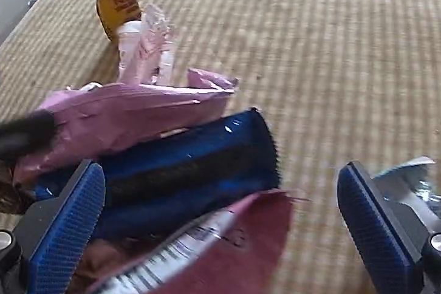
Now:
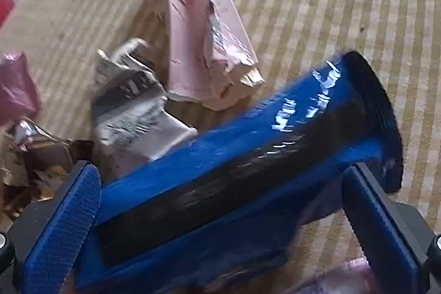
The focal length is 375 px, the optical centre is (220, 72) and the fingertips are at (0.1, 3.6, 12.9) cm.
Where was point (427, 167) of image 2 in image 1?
[302, 168]
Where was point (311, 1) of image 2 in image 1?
[222, 59]
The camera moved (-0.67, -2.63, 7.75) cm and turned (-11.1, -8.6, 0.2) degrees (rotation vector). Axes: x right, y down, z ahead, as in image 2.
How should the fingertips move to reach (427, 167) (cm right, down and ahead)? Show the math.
Same point in image 1: (302, 168)
Lens distortion: too large to triangulate
Depth ≈ 14.7 cm
Right of the camera ≈ 9.4 cm
Down from the camera ≈ 4.3 cm
From the fingertips = (right, down, depth) - fingertips = (9.4, 4.3, 14.7) - (0.1, 3.6, 12.9) = (9.3, 0.7, 1.8) cm
Between the fingers? no
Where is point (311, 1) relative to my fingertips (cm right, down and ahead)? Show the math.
Same point in image 1: (222, 59)
Lens distortion: too large to triangulate
Depth ≈ 21.1 cm
Right of the camera ≈ 5.3 cm
Down from the camera ≈ -4.1 cm
From the fingertips = (right, down, depth) - fingertips = (5.3, -4.1, 21.1) - (0.1, 3.6, 12.9) = (5.2, -7.7, 8.2) cm
Between the fingers? no
